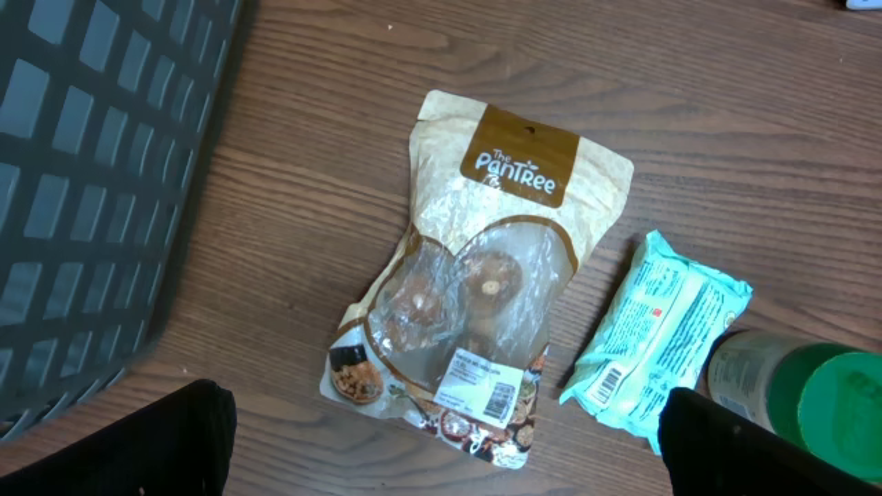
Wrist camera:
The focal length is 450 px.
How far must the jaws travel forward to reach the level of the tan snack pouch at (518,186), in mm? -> That'd be 204 mm.
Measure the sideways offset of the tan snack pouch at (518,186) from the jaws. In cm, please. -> About 4.9 cm right.
